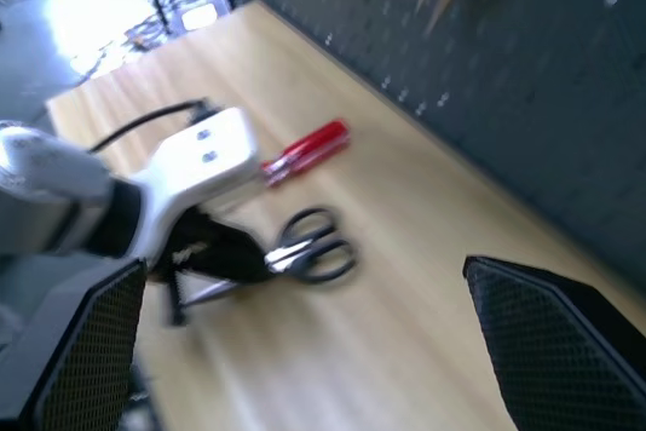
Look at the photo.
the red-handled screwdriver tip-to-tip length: 8 cm.
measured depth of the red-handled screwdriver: 41 cm.
